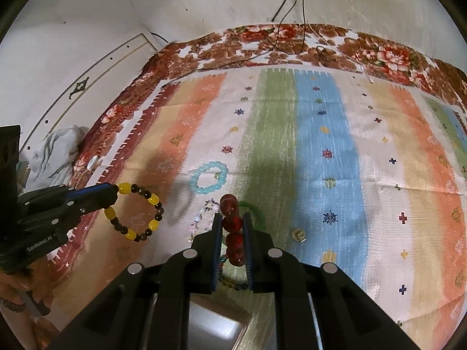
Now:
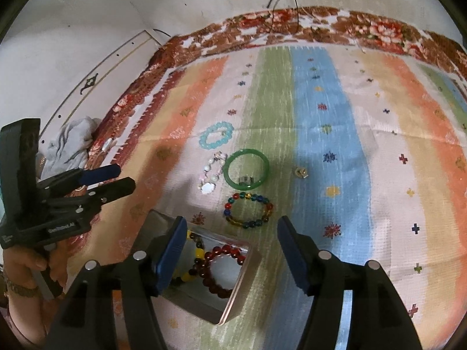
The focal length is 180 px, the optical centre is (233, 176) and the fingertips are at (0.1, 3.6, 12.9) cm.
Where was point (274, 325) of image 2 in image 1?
out of view
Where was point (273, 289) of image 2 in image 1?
[261, 347]
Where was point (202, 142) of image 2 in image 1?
[192, 184]
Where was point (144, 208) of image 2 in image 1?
[130, 251]
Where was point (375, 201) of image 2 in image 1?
[369, 267]
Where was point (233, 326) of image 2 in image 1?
out of view
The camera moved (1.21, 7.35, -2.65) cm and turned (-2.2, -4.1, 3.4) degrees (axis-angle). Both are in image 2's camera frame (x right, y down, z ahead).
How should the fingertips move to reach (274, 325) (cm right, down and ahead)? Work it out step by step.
In image 1: out of view, so can't triangulate
Depth by eye ≈ 15.2 cm
Right of the camera ≈ 4.8 cm
Down from the camera ≈ 17.5 cm
Offset = (right, down, depth) - fingertips = (4.8, 17.5, 15.2) - (0.1, 3.6, 12.9) = (4.7, 13.9, 2.3) cm
Between the fingers? no
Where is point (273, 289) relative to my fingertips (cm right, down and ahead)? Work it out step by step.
In image 1: (261, 347)
Lens distortion: too large to triangulate
Depth by eye ≈ 18.1 cm
Right of the camera ≈ 4.8 cm
Down from the camera ≈ 13.6 cm
Offset = (right, down, depth) - fingertips = (4.8, 13.6, 18.1) - (0.1, 3.6, 12.9) = (4.7, 10.0, 5.2) cm
Between the fingers? no
